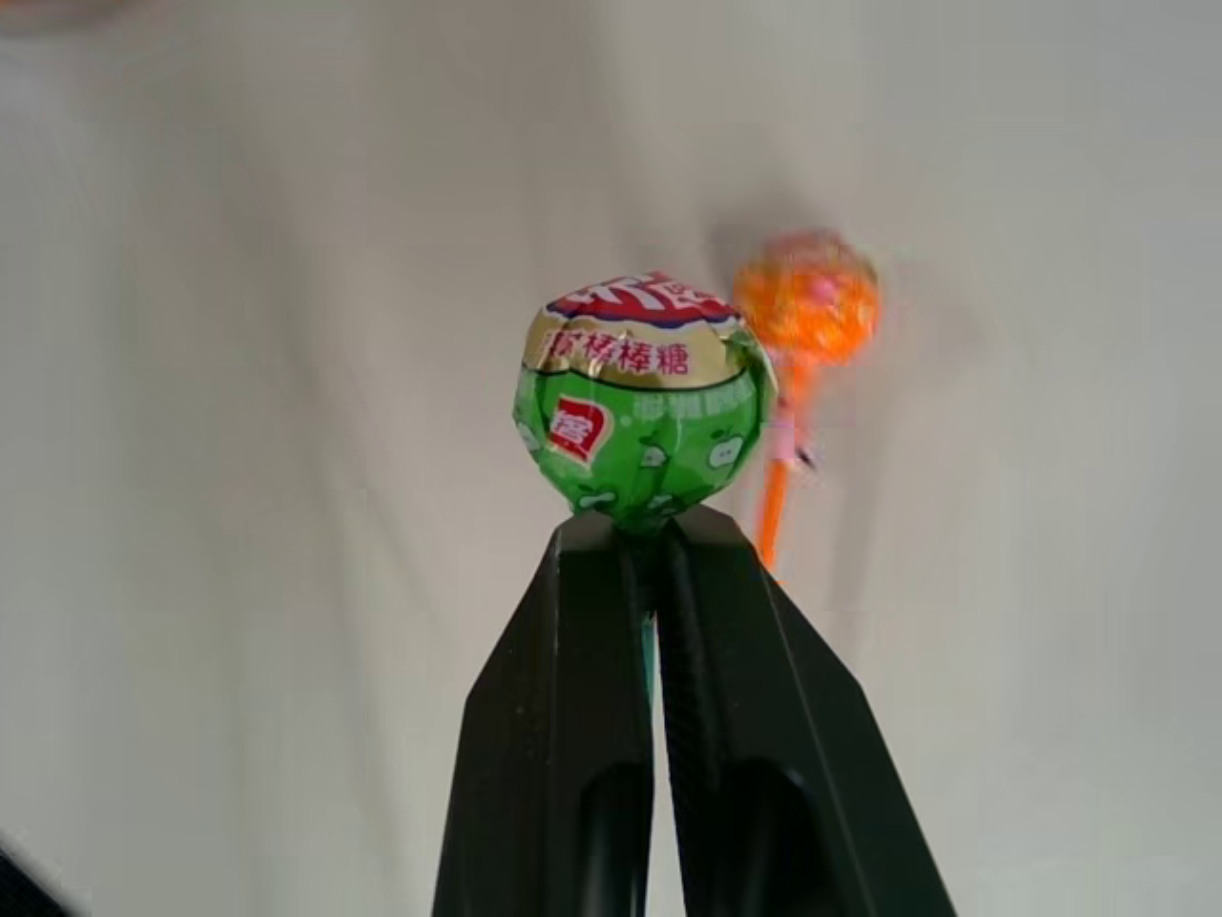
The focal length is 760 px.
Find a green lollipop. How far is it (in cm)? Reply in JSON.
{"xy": [644, 405], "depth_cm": 7.8}
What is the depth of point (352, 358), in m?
0.178
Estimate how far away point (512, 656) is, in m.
0.072
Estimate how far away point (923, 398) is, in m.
0.152
